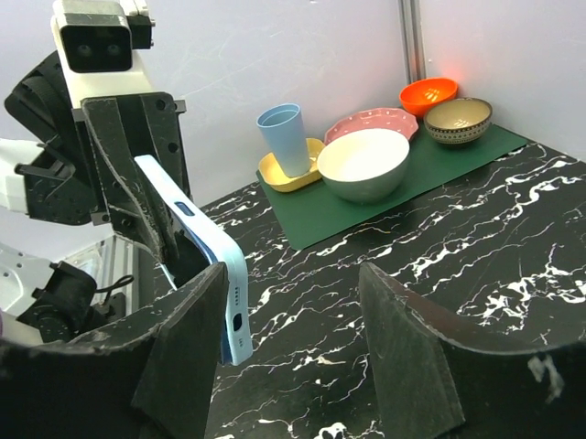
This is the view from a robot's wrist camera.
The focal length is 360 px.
The surface at x=344, y=358 appears at a camera distance of 42.6cm.
The surface at x=38, y=292 appears at a camera distance of 44.3cm.
The surface at x=230, y=225 appears at a camera distance of 69.6cm.
The surface at x=360, y=336 appears at a camera distance of 44.3cm.
The surface at x=439, y=221 appears at a camera distance of 54.2cm.
The surface at x=309, y=197 appears at a camera distance of 68.2cm.
The surface at x=38, y=292 and the surface at x=309, y=197 sit about 44.3cm from each other.
